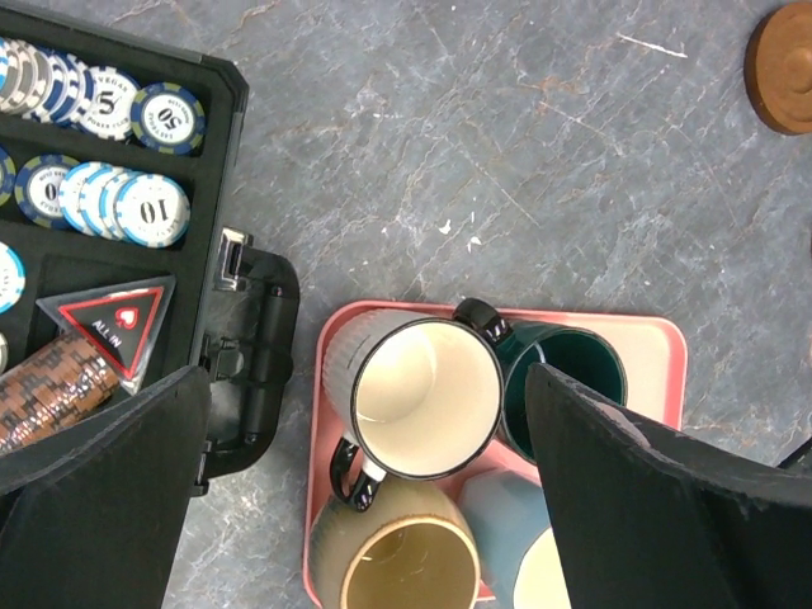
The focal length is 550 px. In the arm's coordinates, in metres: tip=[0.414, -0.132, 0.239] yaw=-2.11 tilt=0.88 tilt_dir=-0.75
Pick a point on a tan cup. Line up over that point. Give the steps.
Tan cup: pixel (395, 557)
Going straight down, the gripper lands at: (287, 326)
Error right in the image ≈ 0.074 m
Error up in the image ≈ -0.162 m
Image right, in the arm's axes = (cos(yaw), sin(yaw)) = (cos(-2.11), sin(-2.11)) = (-0.513, -0.858)
Image up, in the arm's axes = (-sin(yaw), cos(yaw)) = (0.858, -0.513)
Move = error right * image right + error up * image up = 0.074 * (-0.513, -0.858) + (-0.162) * (0.858, -0.513) = (-0.177, 0.020) m
Target = tip + move = (0.414, -0.132) + (-0.177, 0.020) = (0.237, -0.112) m
Distance to move = sqrt((-0.177)^2 + 0.020^2) = 0.178 m
Lined up before the move (within 0.02 m)? 0.178 >= 0.02, so no
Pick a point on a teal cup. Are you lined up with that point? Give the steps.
Teal cup: pixel (529, 343)
Going straight down, the gripper lands at: (287, 326)
Error right in the image ≈ 0.137 m
Error up in the image ≈ -0.009 m
Image right, in the arm's axes = (cos(yaw), sin(yaw)) = (cos(-2.11), sin(-2.11)) = (-0.513, -0.858)
Image up, in the arm's axes = (-sin(yaw), cos(yaw)) = (0.858, -0.513)
Move = error right * image right + error up * image up = 0.137 * (-0.513, -0.858) + (-0.009) * (0.858, -0.513) = (-0.078, -0.113) m
Target = tip + move = (0.414, -0.132) + (-0.078, -0.113) = (0.336, -0.245) m
Distance to move = sqrt((-0.078)^2 + (-0.113)^2) = 0.137 m
Lined up (within 0.02 m)? 0.137 >= 0.02, so no
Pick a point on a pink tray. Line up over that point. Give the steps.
Pink tray: pixel (648, 343)
Going straight down, the gripper lands at: (287, 326)
Error right in the image ≈ 0.296 m
Error up in the image ≈ -0.021 m
Image right, in the arm's axes = (cos(yaw), sin(yaw)) = (cos(-2.11), sin(-2.11)) = (-0.513, -0.858)
Image up, in the arm's axes = (-sin(yaw), cos(yaw)) = (0.858, -0.513)
Move = error right * image right + error up * image up = 0.296 * (-0.513, -0.858) + (-0.021) * (0.858, -0.513) = (-0.170, -0.243) m
Target = tip + move = (0.414, -0.132) + (-0.170, -0.243) = (0.244, -0.375) m
Distance to move = sqrt((-0.170)^2 + (-0.243)^2) = 0.297 m
Lined up before the move (within 0.02 m)? 0.297 >= 0.02, so no
